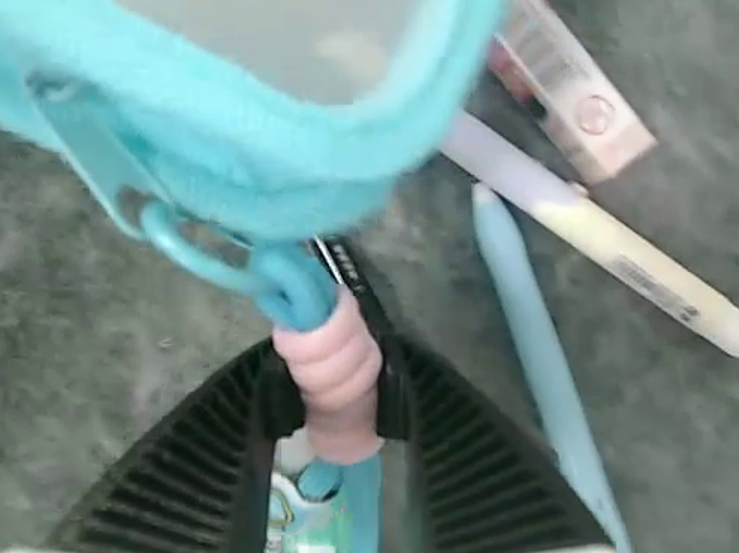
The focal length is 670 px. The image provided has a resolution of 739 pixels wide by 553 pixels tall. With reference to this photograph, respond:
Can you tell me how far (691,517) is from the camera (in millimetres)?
187

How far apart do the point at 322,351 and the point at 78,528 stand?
0.049 m

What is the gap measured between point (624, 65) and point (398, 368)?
11.7 centimetres

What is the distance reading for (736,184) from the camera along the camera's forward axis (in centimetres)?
18.5

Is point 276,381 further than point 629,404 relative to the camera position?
No

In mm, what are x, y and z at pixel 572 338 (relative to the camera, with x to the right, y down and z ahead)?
(56, 17, 185)

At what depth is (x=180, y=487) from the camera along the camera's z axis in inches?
3.64

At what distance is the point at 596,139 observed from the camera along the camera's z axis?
18.2cm

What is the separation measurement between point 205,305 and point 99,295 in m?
0.028

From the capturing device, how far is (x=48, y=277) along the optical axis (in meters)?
0.184

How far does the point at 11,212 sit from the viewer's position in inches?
7.22

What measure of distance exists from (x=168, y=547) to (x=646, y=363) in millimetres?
144

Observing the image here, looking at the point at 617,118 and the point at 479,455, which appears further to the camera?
the point at 617,118

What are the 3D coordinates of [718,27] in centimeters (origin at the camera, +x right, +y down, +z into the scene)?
(9.9, -7.0, 18.5)

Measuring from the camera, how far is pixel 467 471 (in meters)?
0.097

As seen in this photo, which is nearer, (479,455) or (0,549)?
(479,455)

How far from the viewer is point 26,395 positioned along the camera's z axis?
0.185m
